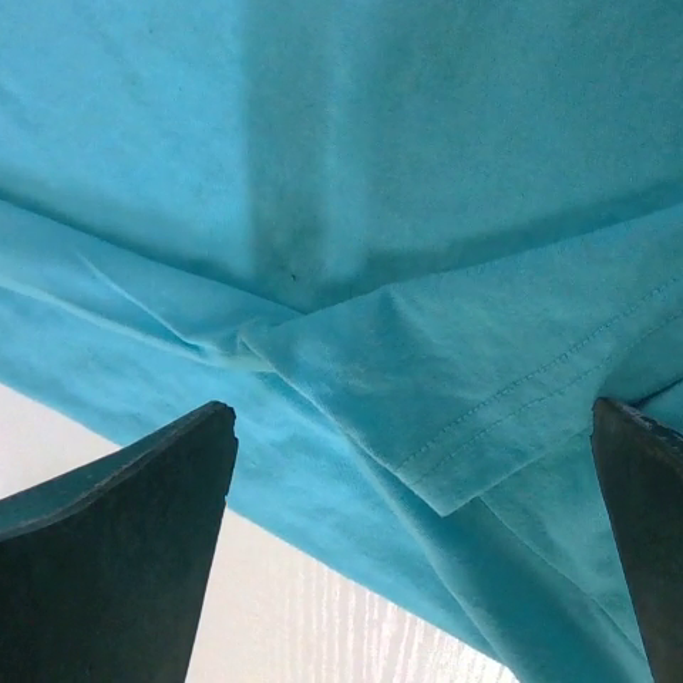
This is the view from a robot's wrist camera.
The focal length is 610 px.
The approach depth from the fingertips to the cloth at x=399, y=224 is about 5 cm.
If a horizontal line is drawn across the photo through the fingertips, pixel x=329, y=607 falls below it.
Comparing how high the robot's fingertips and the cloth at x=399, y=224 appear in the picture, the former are lower.
